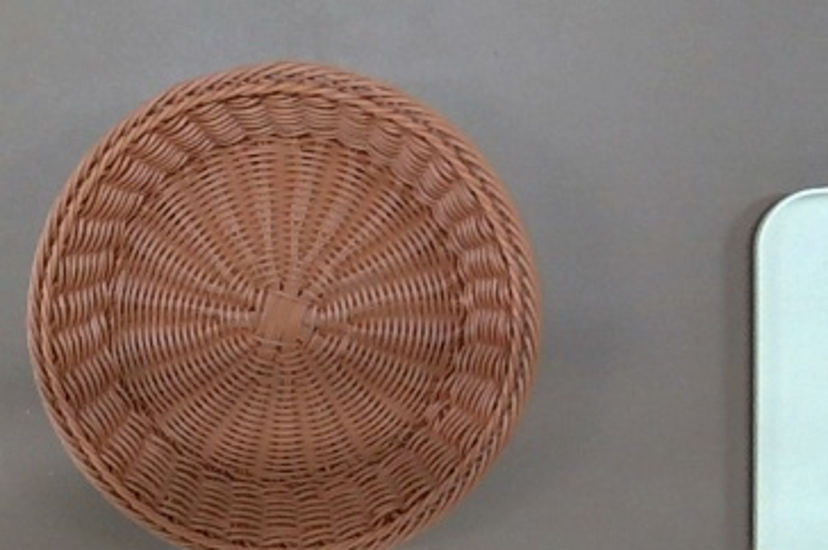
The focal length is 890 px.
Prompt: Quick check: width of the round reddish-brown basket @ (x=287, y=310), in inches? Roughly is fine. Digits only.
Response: 11

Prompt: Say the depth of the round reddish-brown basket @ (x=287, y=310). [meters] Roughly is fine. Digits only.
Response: 0.55

